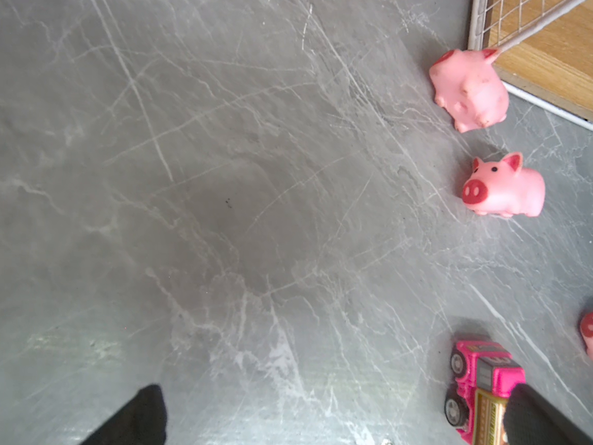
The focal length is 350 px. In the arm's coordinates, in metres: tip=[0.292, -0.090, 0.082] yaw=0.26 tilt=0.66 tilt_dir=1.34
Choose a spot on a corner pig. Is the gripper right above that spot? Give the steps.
Corner pig: pixel (503, 188)
Where the gripper would land: (280, 341)
Offset right in the image ≈ 0.107 m
Offset up in the image ≈ 0.068 m
Image right, in the arm's axes = (cos(yaw), sin(yaw)) = (cos(0.26), sin(0.26)) = (0.966, 0.257)
Image up, in the arm's axes = (-sin(yaw), cos(yaw)) = (-0.257, 0.966)
Move = offset right × image right + offset up × image up = 0.107 × (0.966, 0.257) + 0.068 × (-0.257, 0.966) = (0.086, 0.093) m
Goal = tip + move = (0.292, -0.090) + (0.086, 0.093) = (0.378, 0.003) m
Distance to move = √(0.086² + 0.093²) = 0.127 m
Lined up (within 0.02 m)? 0.127 ≥ 0.02, so no
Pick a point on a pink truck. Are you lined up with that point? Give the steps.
Pink truck: pixel (486, 371)
Where the gripper would land: (280, 341)
Offset right in the image ≈ 0.097 m
Offset up in the image ≈ -0.016 m
Image right, in the arm's axes = (cos(yaw), sin(yaw)) = (cos(0.26), sin(0.26)) = (0.966, 0.257)
Image up, in the arm's axes = (-sin(yaw), cos(yaw)) = (-0.257, 0.966)
Move = offset right × image right + offset up × image up = 0.097 × (0.966, 0.257) + (-0.016) × (-0.257, 0.966) = (0.098, 0.009) m
Goal = tip + move = (0.292, -0.090) + (0.098, 0.009) = (0.390, -0.081) m
Distance to move = √(0.098² + 0.009²) = 0.098 m
Lined up (within 0.02 m)? 0.098 ≥ 0.02, so no
